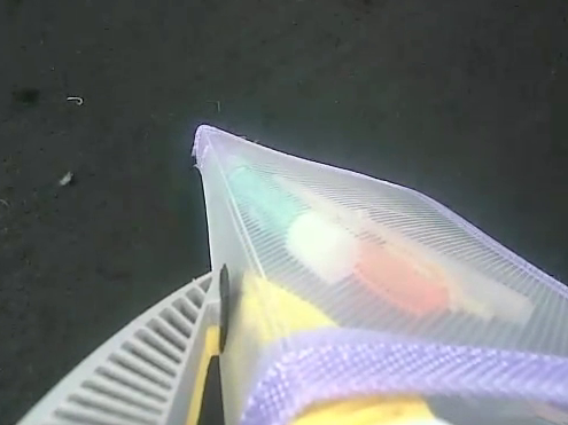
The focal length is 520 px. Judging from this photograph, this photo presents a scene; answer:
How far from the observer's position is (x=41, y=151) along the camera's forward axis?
284 millimetres

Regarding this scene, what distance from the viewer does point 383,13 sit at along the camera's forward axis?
1.025ft

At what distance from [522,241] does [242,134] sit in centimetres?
17.6

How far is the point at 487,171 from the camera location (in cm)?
31.0

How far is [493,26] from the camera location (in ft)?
1.047

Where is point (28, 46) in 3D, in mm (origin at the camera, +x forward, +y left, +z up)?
(288, 141, 92)

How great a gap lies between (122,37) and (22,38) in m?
0.054

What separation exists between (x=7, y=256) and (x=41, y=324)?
0.041 m

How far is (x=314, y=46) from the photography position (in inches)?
12.05

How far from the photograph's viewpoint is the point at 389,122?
1.006 feet

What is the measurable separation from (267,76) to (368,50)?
63 millimetres

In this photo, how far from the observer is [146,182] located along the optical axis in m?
0.289

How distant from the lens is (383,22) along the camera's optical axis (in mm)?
312

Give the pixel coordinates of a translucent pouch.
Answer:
[412,278]

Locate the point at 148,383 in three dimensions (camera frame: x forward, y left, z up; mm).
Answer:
(95, 24, -31)
